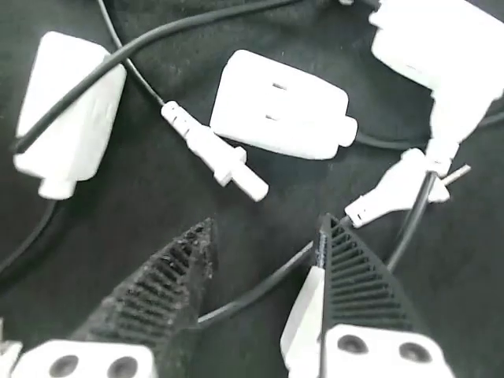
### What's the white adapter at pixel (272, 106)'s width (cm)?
3.2 centimeters.

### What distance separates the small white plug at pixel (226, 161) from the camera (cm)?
13.7 centimeters.

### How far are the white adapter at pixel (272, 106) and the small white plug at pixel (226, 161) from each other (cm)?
2.7 centimeters.

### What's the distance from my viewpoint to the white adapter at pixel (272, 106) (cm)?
13.3 centimeters.

